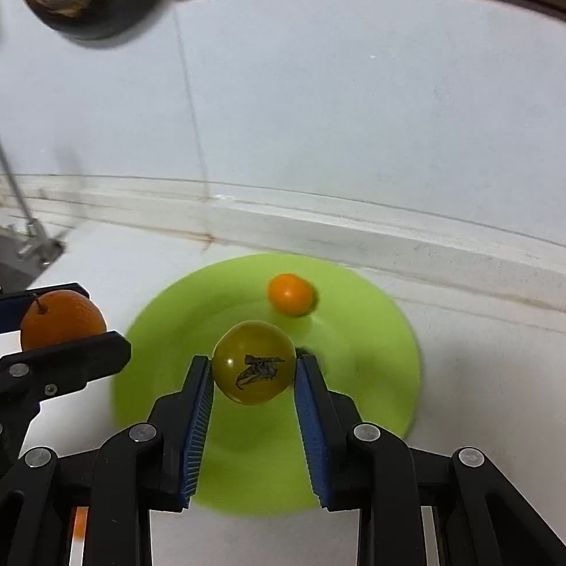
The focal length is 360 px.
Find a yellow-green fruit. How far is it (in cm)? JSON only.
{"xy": [252, 358], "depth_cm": 10.9}
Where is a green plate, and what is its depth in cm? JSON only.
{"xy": [362, 340], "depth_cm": 24.9}
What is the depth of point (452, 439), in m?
0.190
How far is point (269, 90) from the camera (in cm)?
26.4
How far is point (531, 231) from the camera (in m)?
0.236
